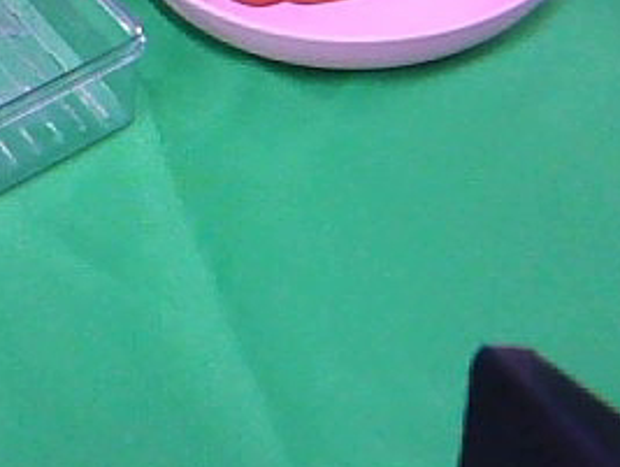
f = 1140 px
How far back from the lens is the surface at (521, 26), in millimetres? 514 millimetres.
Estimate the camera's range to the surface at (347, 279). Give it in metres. 0.432 metres.
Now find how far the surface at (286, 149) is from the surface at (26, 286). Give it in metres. 0.119 metres.
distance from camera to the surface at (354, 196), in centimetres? 45.4 centimetres.
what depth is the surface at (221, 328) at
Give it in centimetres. 41.6 centimetres.
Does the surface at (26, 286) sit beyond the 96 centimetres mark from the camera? No.
